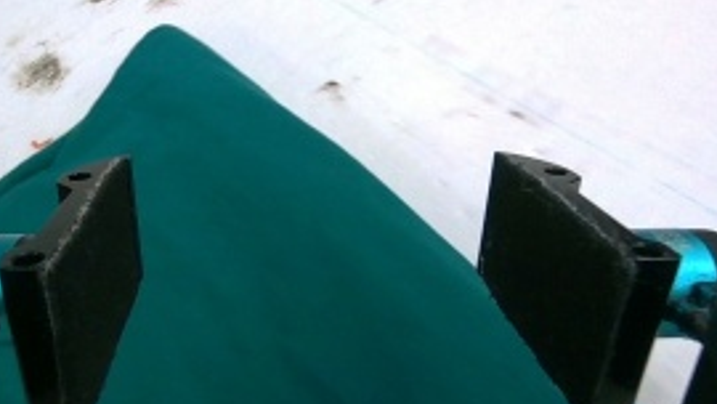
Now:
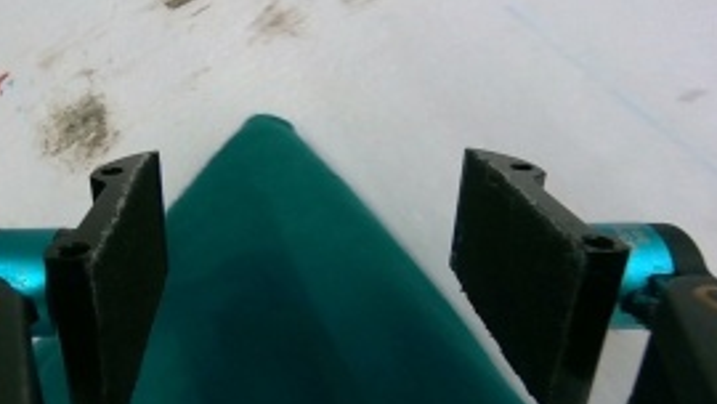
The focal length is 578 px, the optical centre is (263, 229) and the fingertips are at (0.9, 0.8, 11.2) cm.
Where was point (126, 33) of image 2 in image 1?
[66, 19]
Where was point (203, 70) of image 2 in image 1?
[119, 30]
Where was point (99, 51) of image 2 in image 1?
[49, 31]
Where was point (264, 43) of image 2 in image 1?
[156, 12]
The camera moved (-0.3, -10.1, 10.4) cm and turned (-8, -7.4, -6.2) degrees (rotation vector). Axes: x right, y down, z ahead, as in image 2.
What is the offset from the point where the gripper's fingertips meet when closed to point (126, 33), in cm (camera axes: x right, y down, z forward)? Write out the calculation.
In image 1: (66, 19)
Lens distortion: small
Corrected for the turn = (66, 19) rotated by (8, 7.4, 6.2) degrees = (165, -86)
Parallax in y = -86 - 33 = -119 px
Pixels from centre = -86 - 229 = -315 px
Depth = (focal length × move down - pixels from centre × move ahead) / parallax = (578 × (-10.1) - (-315) × 10.4) / (-119) = (-5837.8 - (-3276)) / (-119) = -2561.8 / (-119) = 21.5 cm
Right of the camera = (x - centre x) × depth / focal length = (126 - 263) × 21.5 / 578 = -5.1 cm
Down from the camera = (y - centre y) × depth / focal length = (33 - 229) × 21.5 / 578 = -7.3 cm
Offset = (right, down, depth) - fingertips = (-5.1, -7.3, 21.5) - (0.9, 0.8, 11.2) = (-6.0, -8.1, 10.3) cm
If I closed now, would that point be between the fingertips? no
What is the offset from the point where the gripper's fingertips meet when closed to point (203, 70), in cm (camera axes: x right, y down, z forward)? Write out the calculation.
In image 1: (119, 30)
Lens distortion: small
Corrected for the turn = (119, 30) rotated by (8, 7.4, 6.2) degrees = (217, -71)
Parallax in y = -71 - 70 = -141 px
Pixels from centre = -71 - 229 = -300 px
Depth = (focal length × move down - pixels from centre × move ahead) / parallax = (578 × (-10.1) - (-300) × 10.4) / (-141) = (-5837.8 - (-3120)) / (-141) = -2717.8 / (-141) = 19.3 cm
Right of the camera = (x - centre x) × depth / focal length = (203 - 263) × 19.3 / 578 = -2.0 cm
Down from the camera = (y - centre y) × depth / focal length = (70 - 229) × 19.3 / 578 = -5.3 cm
Offset = (right, down, depth) - fingertips = (-2.0, -5.3, 19.3) - (0.9, 0.8, 11.2) = (-2.9, -6.1, 8.1) cm
If I closed now, would that point be between the fingertips? no
